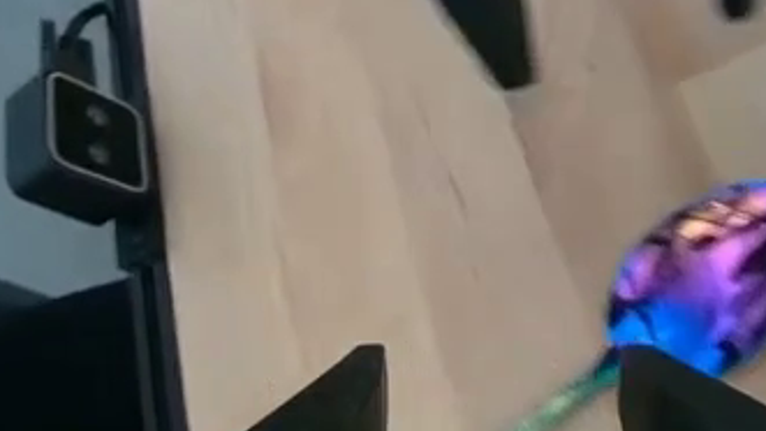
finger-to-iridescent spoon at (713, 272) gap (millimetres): 97
